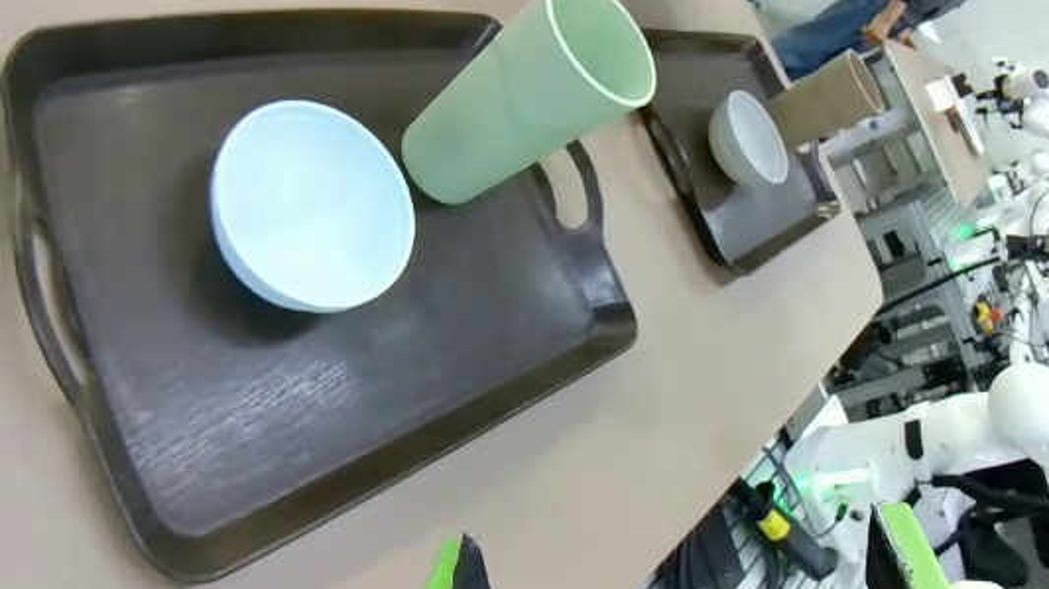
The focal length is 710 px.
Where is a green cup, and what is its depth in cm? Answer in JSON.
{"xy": [565, 67], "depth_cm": 39.1}
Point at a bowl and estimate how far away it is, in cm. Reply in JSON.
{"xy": [744, 142], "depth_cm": 85.5}
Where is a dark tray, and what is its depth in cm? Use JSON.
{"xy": [243, 418], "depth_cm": 32.7}
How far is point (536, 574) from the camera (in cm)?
47.3
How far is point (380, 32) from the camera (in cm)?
50.0
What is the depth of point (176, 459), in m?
0.288
